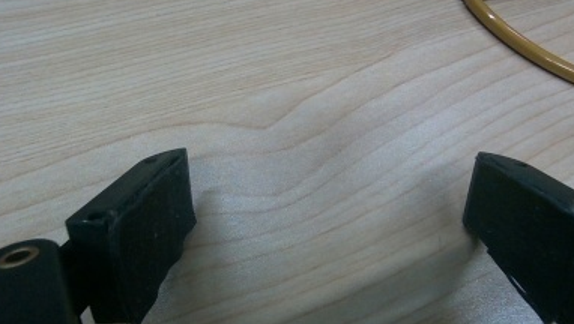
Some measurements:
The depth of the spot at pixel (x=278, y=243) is 0.101m.
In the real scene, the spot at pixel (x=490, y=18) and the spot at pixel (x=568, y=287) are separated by 0.117m, point to point.
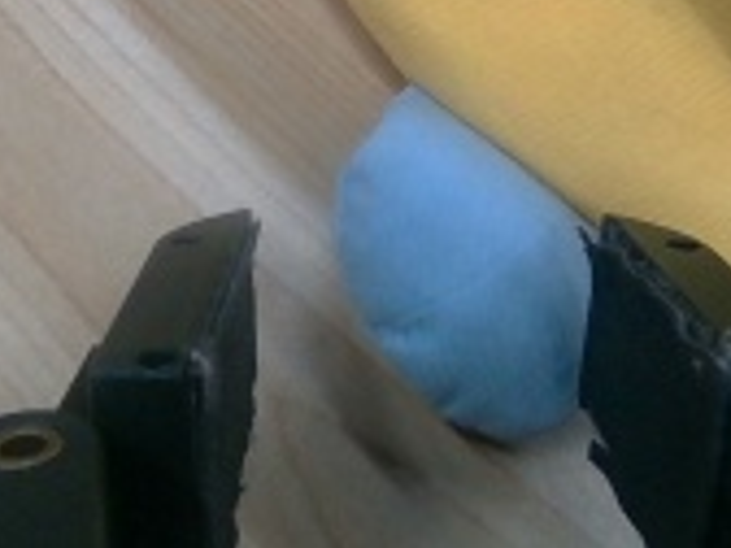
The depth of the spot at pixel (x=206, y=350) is 0.074m.
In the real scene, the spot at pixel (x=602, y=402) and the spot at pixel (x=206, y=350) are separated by 0.041m, point to point.
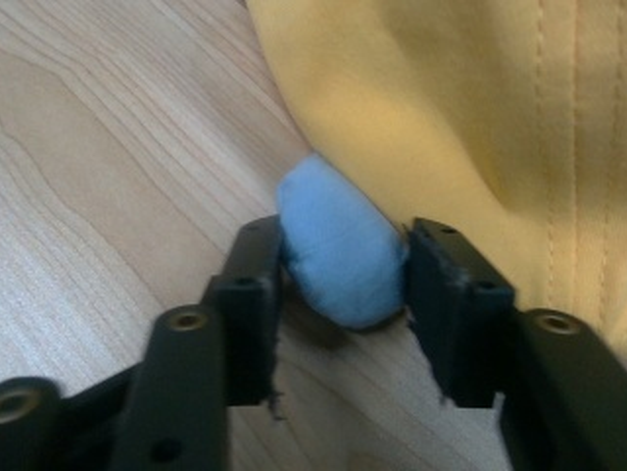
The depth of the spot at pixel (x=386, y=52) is 0.101m.
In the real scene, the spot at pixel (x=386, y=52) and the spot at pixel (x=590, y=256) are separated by 0.068m, point to point.
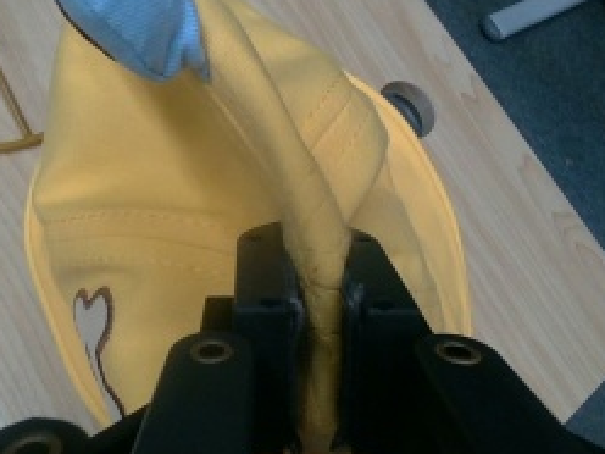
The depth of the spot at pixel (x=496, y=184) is 0.433m.
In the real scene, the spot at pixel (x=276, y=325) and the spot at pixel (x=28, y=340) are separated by 0.250m, point to point.
